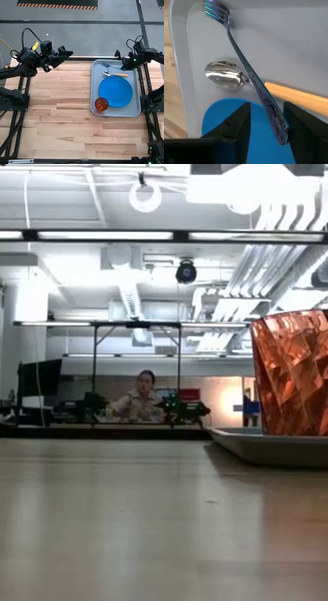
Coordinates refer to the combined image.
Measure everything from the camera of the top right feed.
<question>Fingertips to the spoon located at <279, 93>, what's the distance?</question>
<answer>6.6 cm</answer>
